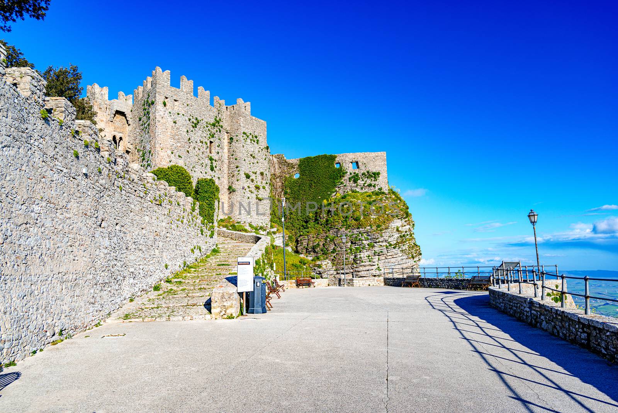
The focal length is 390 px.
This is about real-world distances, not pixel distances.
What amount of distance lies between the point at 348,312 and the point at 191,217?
32.3 ft

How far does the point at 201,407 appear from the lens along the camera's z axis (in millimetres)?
4426

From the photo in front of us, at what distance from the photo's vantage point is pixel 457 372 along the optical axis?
5688mm

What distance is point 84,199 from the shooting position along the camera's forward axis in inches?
364

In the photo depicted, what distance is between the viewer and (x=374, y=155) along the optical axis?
44719 millimetres

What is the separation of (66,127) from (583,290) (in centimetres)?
1118

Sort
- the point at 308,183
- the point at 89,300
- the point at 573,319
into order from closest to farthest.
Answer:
the point at 573,319 → the point at 89,300 → the point at 308,183

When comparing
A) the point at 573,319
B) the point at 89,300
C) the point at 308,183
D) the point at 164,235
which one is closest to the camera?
the point at 573,319

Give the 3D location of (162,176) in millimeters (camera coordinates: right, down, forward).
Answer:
(-11040, -2220, 29266)

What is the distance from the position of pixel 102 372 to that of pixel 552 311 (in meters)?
8.76

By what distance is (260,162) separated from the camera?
3906 centimetres

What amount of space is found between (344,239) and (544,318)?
70.0ft

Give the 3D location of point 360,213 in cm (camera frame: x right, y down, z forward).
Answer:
(508, 70, 3812)

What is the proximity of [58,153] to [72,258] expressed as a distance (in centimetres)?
231

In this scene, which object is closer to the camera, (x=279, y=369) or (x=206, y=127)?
(x=279, y=369)

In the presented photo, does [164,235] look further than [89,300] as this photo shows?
Yes

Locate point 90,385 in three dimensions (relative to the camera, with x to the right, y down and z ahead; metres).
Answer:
(-2.93, 2.40, 5.21)

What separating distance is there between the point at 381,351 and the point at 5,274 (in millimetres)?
6431

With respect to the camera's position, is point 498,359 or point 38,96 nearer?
point 498,359

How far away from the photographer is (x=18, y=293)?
6633mm

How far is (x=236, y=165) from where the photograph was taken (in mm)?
37188

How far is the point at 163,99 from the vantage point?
104ft

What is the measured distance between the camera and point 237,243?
2650cm
